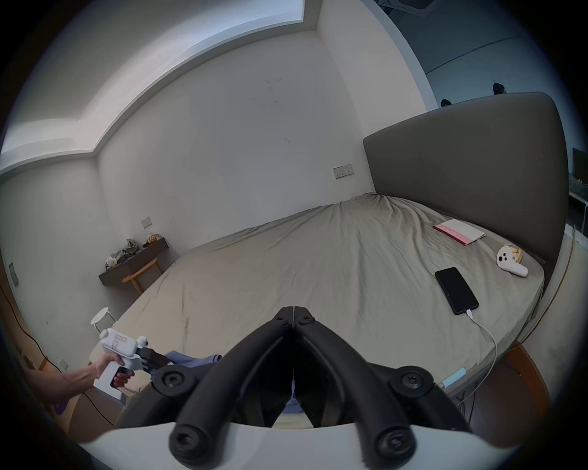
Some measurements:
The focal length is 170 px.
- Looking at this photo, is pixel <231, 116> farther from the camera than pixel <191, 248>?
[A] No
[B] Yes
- A
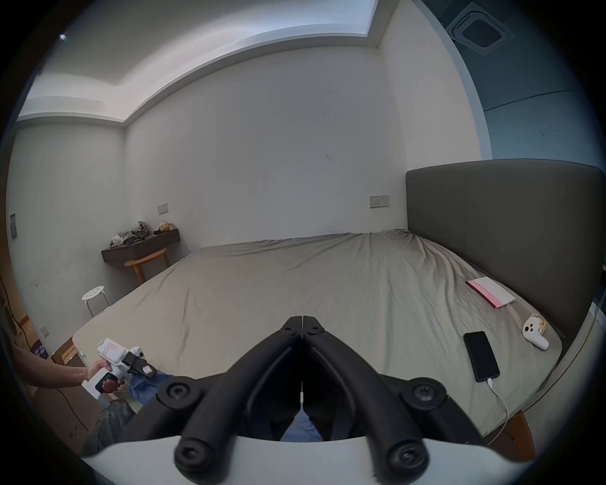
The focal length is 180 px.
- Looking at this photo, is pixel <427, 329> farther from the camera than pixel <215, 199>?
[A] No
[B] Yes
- A
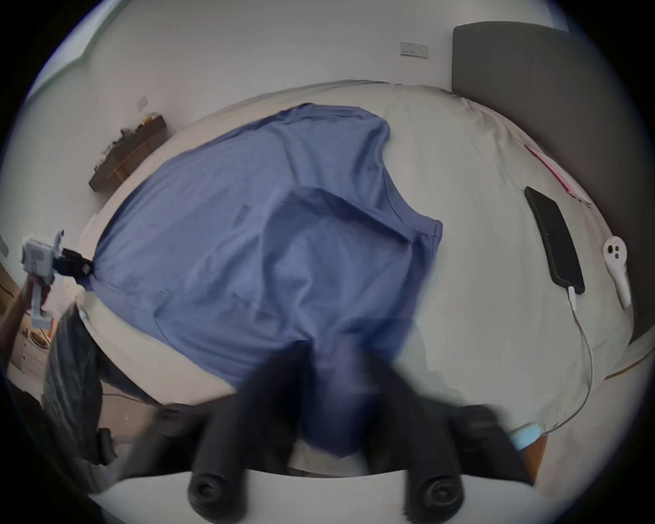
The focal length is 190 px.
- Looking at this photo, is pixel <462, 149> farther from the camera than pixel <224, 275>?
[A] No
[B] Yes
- B
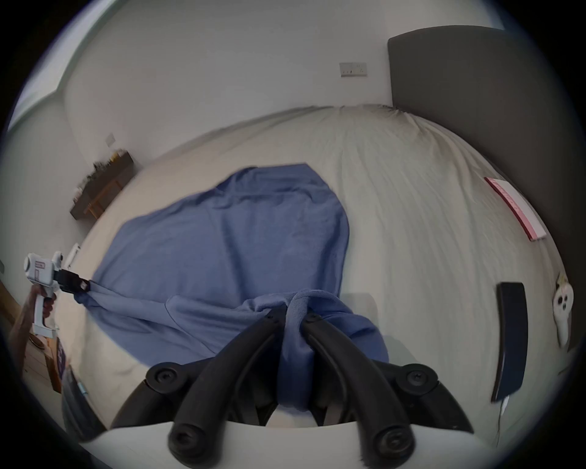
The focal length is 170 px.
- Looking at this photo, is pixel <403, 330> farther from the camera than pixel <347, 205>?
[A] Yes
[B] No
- B
